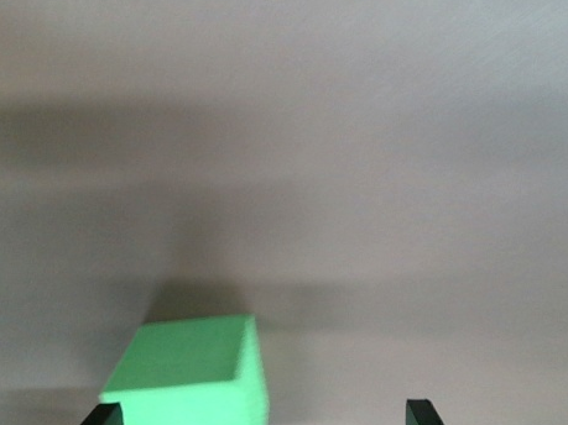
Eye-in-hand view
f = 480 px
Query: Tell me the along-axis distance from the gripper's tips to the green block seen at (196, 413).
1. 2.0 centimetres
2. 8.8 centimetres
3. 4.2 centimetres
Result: 3.
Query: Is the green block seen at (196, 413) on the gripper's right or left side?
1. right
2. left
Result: 2.
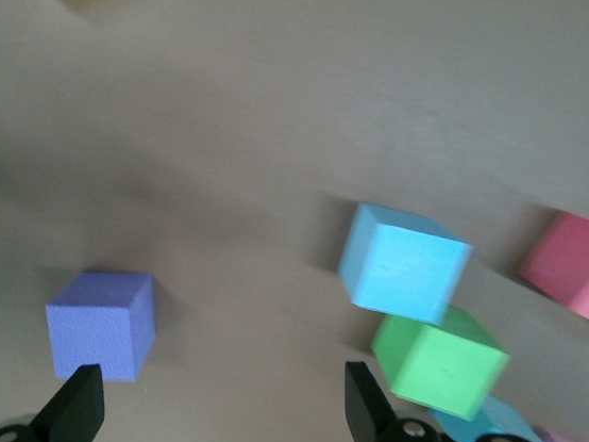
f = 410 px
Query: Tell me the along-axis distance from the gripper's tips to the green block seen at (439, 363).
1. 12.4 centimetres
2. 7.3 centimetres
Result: 1.
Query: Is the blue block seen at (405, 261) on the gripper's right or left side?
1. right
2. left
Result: 1.
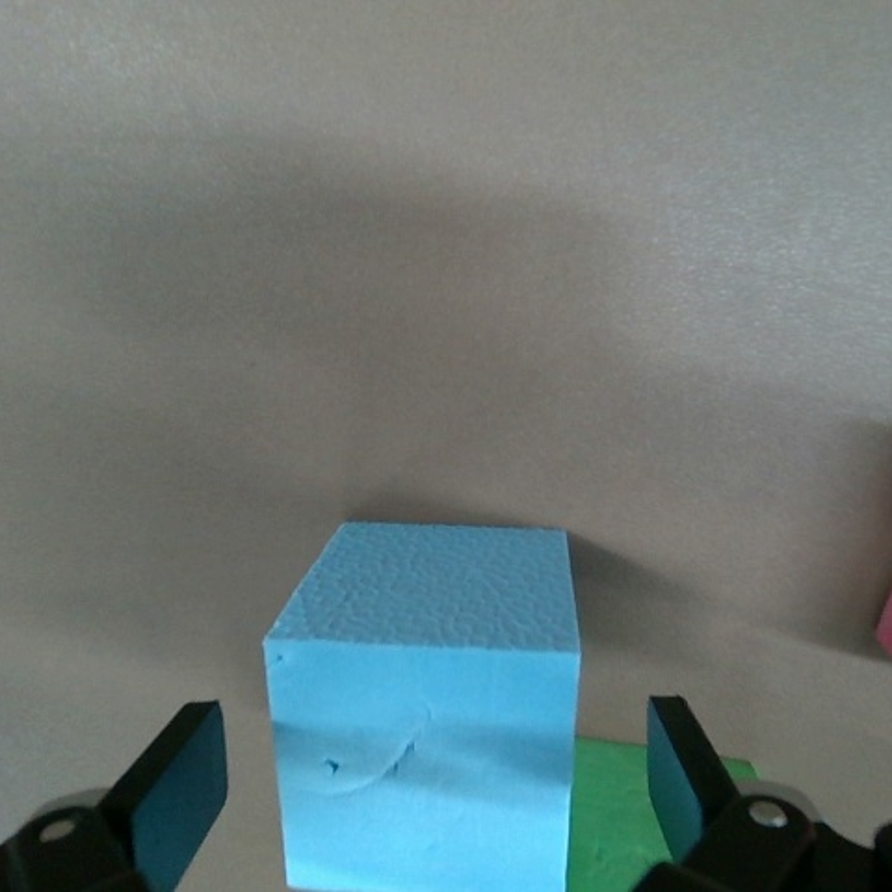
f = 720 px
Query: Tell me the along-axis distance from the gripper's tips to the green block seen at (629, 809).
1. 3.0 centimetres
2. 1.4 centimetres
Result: 2.
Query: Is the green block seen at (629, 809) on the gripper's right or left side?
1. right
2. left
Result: 1.
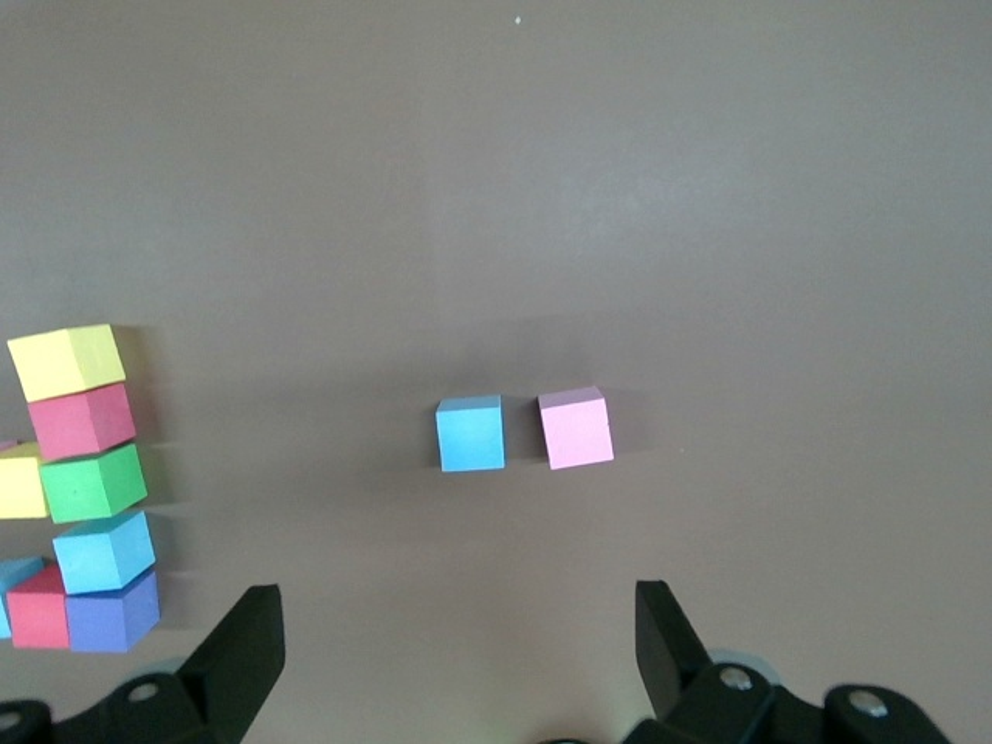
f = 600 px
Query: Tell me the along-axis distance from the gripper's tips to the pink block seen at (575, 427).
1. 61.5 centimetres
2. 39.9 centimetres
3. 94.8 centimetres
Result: 2.
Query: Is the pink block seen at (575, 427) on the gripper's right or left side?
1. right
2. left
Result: 1.
